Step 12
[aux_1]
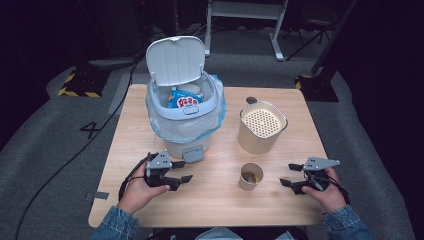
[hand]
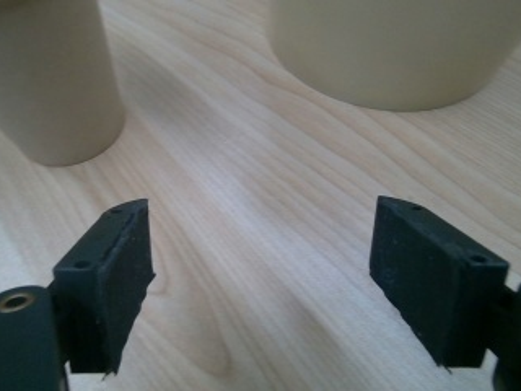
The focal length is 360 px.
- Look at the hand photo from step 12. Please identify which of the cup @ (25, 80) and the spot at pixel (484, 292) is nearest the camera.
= spot at pixel (484, 292)
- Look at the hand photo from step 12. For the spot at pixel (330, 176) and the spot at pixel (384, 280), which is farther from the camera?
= spot at pixel (330, 176)
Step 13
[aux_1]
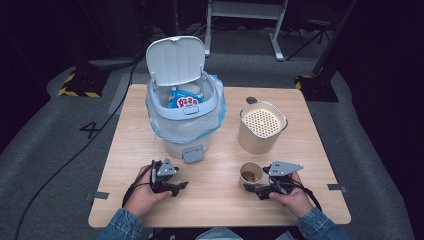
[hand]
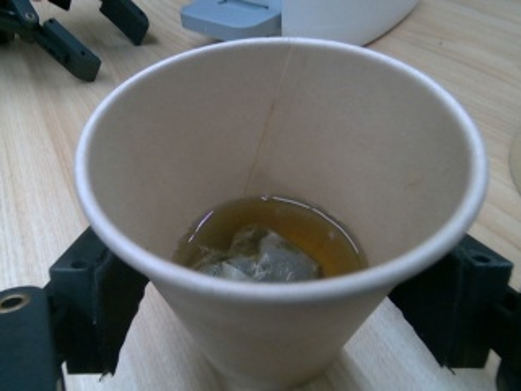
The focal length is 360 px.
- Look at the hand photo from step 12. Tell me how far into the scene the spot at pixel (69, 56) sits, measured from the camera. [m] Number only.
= 0.119
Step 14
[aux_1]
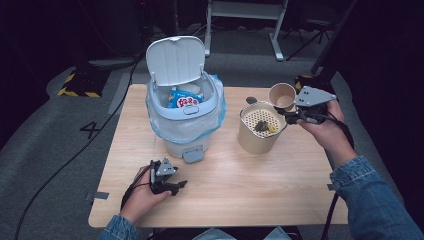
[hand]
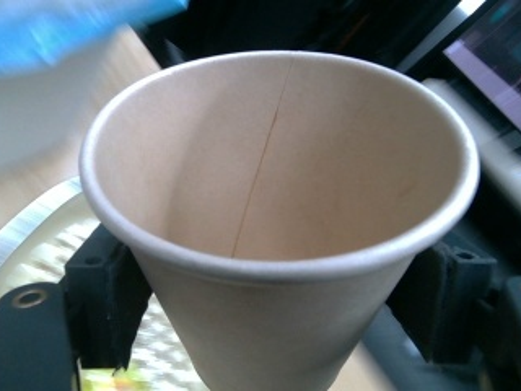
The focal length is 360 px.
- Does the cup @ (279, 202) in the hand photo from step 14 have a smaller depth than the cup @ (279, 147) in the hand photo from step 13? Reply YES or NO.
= NO
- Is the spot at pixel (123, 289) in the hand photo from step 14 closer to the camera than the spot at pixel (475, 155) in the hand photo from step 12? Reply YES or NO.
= YES
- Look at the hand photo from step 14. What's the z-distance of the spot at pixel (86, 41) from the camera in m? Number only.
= 0.199
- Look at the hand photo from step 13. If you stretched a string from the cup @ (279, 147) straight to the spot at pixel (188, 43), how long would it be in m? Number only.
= 0.210
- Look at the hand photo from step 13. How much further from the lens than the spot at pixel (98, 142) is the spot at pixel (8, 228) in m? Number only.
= 0.087
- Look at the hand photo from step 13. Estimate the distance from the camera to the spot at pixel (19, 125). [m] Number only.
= 0.209
